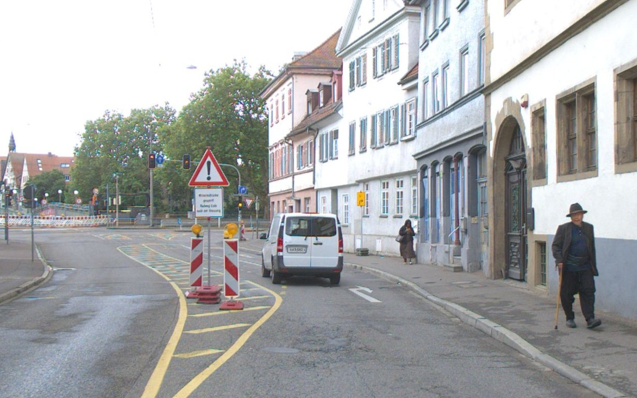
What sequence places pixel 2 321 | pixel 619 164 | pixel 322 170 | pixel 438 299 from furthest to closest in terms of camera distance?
pixel 322 170 > pixel 438 299 > pixel 2 321 > pixel 619 164

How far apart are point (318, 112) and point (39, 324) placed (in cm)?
4027

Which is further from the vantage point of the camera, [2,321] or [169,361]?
[2,321]

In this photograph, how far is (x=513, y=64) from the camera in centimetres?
1884

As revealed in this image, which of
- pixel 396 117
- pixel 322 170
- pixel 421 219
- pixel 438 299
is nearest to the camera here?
pixel 438 299

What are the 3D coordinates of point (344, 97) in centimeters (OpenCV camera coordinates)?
(141, -523, 4497)

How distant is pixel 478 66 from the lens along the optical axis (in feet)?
76.0

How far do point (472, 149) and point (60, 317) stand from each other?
1311cm

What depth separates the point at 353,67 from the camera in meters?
43.5

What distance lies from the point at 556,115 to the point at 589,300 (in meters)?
5.00

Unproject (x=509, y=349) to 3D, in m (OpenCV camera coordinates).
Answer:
(2.57, 1.93, 11.05)

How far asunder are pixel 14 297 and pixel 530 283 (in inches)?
459

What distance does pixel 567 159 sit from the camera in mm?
15432

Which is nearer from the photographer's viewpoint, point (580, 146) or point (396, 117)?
point (580, 146)

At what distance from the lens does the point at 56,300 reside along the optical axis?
18458mm

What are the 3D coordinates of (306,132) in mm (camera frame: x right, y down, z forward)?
(-723, -3893, 51613)

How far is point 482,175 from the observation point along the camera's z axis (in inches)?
933

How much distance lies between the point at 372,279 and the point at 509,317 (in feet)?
39.8

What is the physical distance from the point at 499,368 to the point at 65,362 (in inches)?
196

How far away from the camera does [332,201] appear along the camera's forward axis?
4805 centimetres

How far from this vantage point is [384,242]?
38705mm

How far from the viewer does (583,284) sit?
11.8 m

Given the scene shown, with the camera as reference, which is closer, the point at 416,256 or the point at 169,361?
the point at 169,361
